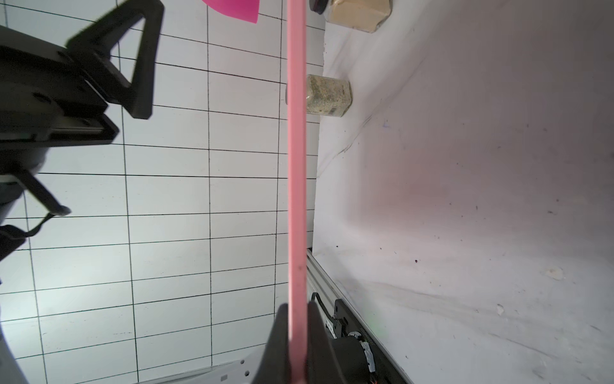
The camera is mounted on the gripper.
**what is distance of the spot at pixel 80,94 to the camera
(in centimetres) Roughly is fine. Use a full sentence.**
Along the camera's viewing axis, the spot at pixel 80,94 is 15 cm out.

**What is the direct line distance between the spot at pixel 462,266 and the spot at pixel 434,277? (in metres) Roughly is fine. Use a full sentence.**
The vector from the spot at pixel 462,266 to the spot at pixel 434,277 has a length of 0.04 m.

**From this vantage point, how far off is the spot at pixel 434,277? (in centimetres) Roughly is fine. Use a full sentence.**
The spot at pixel 434,277 lies at roughly 23 cm from the camera.

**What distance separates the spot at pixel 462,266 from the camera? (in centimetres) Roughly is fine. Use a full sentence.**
From the lens, the spot at pixel 462,266 is about 20 cm away.

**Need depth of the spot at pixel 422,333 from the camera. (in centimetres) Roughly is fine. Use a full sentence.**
In this image, the depth of the spot at pixel 422,333 is roughly 25 cm.

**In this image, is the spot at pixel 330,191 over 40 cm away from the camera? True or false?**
True.

